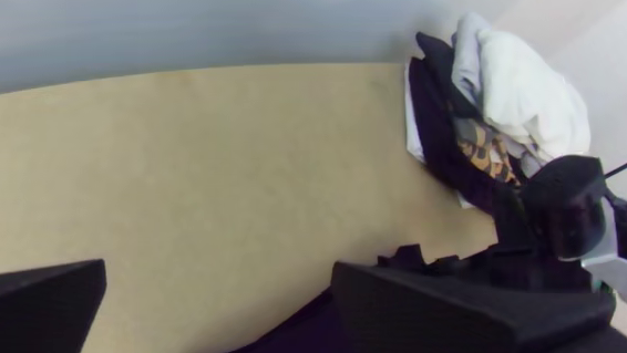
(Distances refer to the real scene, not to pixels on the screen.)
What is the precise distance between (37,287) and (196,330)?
0.277 meters

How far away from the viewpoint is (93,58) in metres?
0.459

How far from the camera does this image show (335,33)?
68.8 centimetres

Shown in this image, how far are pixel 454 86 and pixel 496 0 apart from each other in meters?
0.530

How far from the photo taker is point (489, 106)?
1.456 feet

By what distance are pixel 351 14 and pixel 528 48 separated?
0.322m

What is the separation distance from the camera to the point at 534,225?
0.972 ft

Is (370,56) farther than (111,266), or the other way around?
(370,56)

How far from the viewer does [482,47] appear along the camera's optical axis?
1.536ft

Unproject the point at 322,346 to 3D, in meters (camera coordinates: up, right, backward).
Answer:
(-0.167, 0.016, -0.354)

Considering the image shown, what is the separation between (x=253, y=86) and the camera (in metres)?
0.442

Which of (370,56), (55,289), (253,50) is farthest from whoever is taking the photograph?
(370,56)

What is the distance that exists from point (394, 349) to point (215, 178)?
316 millimetres

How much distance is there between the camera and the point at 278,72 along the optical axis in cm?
47.4

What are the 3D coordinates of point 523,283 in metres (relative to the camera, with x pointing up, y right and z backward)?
(-0.089, 0.188, -0.288)

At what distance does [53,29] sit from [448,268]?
525 millimetres

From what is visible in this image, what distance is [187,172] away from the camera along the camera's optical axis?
1.172 ft

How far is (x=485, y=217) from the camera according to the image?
2.031 feet

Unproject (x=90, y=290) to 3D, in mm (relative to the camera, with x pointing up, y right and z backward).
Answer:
(-31, -57, -84)

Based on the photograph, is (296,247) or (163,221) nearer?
(163,221)

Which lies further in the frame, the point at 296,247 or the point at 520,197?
the point at 296,247

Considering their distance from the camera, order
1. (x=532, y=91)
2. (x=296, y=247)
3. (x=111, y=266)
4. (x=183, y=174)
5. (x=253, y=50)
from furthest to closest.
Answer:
(x=253, y=50), (x=532, y=91), (x=296, y=247), (x=183, y=174), (x=111, y=266)

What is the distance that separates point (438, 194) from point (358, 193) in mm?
164
